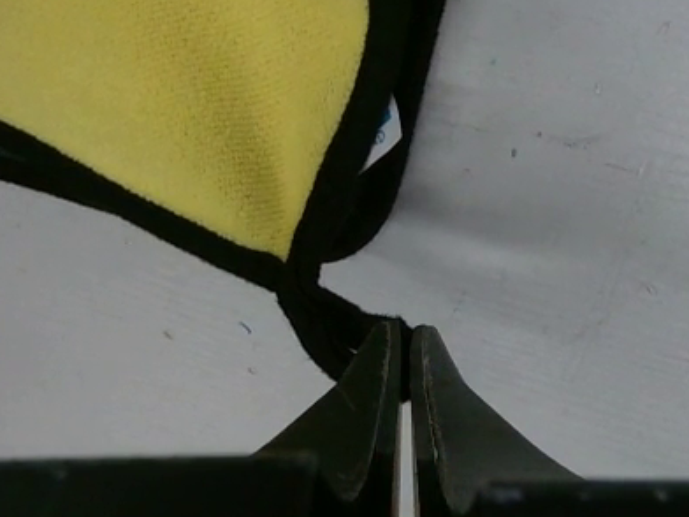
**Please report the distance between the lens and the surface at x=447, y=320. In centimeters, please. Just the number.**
20.9

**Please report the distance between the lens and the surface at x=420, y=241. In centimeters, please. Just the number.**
20.0

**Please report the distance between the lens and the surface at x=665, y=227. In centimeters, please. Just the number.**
17.4

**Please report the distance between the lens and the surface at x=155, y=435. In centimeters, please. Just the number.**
27.5

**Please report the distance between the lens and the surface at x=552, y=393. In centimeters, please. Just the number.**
20.9

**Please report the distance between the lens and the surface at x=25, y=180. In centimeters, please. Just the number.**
22.8

